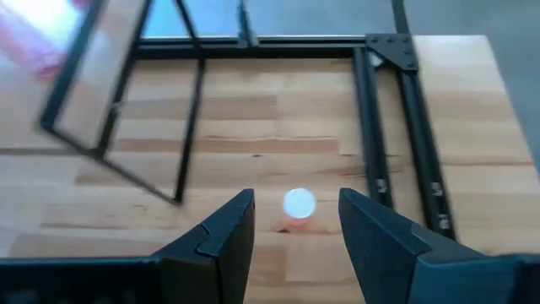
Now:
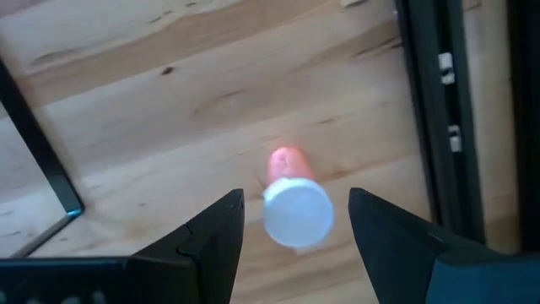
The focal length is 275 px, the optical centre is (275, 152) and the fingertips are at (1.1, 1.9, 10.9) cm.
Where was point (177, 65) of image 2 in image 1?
[261, 155]
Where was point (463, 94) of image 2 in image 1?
[388, 199]
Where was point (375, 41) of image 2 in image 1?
[352, 172]
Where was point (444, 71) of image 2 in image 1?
[379, 187]
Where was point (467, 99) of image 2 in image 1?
[391, 202]
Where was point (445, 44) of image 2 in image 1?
[381, 175]
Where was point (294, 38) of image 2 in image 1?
[316, 160]
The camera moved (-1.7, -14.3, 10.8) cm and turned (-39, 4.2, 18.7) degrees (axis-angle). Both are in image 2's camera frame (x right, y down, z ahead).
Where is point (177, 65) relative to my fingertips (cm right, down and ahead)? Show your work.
Same point in image 1: (261, 155)
Lens distortion: small
With the camera's turn undone = (261, 155) rotated by (39, -4.2, -18.7) degrees = (199, -52)
Shift in y = -52 - 65 = -117 px
Pixels from centre = -52 - 152 = -204 px
Depth = (focal length × move down - pixels from centre × move ahead) / shift = (275 × (-14.3) - (-204) × 10.8) / (-117) = (-3932.5 - (-2203.2)) / (-117) = -1729.3 / (-117) = 14.8 cm
Right of the camera = (x - centre x) × depth / focal length = (177 - 275) × 14.8 / 275 = -5.3 cm
Down from the camera = (y - centre y) × depth / focal length = (65 - 152) × 14.8 / 275 = -4.7 cm
Offset = (right, down, depth) - fingertips = (-5.3, -4.7, 14.8) - (1.1, 1.9, 10.9) = (-6.4, -6.6, 3.9) cm
Between the fingers? no
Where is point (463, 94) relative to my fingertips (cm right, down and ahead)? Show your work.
Same point in image 1: (388, 199)
Lens distortion: small
With the camera's turn undone = (388, 199) rotated by (39, -4.2, -18.7) degrees = (358, -42)
Shift in y = -42 - 94 = -136 px
Pixels from centre = -42 - 152 = -194 px
Depth = (focal length × move down - pixels from centre × move ahead) / shift = (275 × (-14.3) - (-194) × 10.8) / (-136) = (-3932.5 - (-2095.2)) / (-136) = -1837.3 / (-136) = 13.5 cm
Right of the camera ≈ 9.4 cm
Down from the camera ≈ -2.9 cm
Offset = (right, down, depth) - fingertips = (9.4, -2.9, 13.5) - (1.1, 1.9, 10.9) = (8.3, -4.8, 2.6) cm
Between the fingers? no
